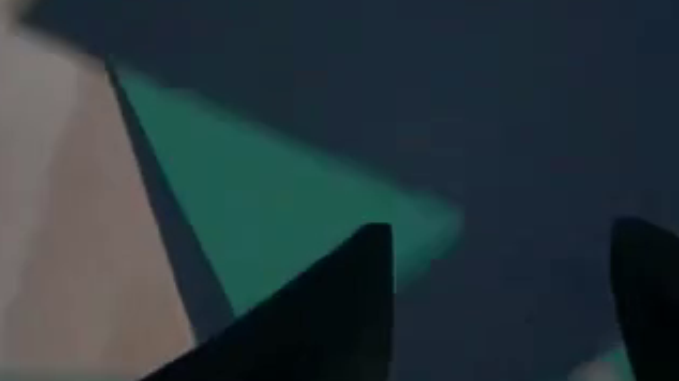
Operator: What is the depth value of point x=266, y=125?
Robot: 9.8 in
Operator: What's the camera's distance to point x=583, y=232?
Robot: 7.7 in
Operator: How far back from the lens is point x=468, y=337?
Robot: 7.7 in
Operator: What depth would a depth sensor at the camera report for point x=133, y=24?
Robot: 11.6 in
